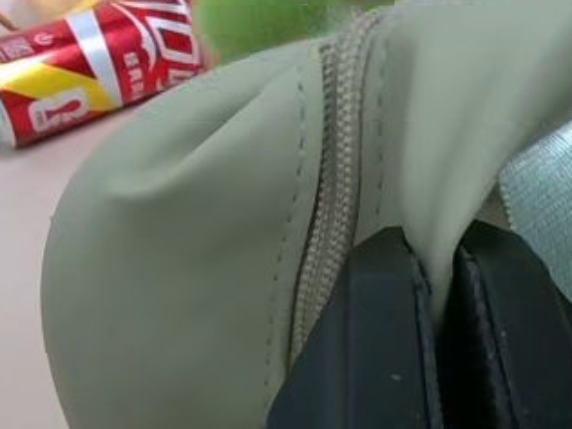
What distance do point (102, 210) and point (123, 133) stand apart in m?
0.013

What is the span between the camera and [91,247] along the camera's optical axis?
11.5cm

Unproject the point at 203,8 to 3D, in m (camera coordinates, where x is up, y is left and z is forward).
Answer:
(0.042, 0.016, 0.148)

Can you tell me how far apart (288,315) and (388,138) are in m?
0.031

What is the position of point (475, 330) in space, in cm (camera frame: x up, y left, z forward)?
(-1.2, -1.9, 7.1)

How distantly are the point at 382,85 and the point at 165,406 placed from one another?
0.062 meters

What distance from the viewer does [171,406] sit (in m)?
0.119

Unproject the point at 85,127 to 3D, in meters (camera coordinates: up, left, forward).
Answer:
(0.047, 0.105, 0.393)

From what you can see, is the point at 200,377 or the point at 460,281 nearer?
the point at 460,281

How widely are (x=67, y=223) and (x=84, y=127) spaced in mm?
289

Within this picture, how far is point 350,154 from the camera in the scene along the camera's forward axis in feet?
0.331

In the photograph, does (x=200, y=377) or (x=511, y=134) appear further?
(x=200, y=377)

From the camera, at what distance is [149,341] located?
0.380ft

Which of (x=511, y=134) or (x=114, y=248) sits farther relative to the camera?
(x=114, y=248)

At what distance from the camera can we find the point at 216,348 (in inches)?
4.47

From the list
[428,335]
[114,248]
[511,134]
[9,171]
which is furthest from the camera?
[9,171]

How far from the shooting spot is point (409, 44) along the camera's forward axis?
99 millimetres

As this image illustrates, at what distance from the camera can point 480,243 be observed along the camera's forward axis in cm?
8.4

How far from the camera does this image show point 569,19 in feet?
0.308

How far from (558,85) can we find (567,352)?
0.144 ft

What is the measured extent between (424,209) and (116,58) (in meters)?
0.316

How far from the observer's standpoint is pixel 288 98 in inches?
4.04

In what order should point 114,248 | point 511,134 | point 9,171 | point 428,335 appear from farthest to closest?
point 9,171
point 114,248
point 511,134
point 428,335
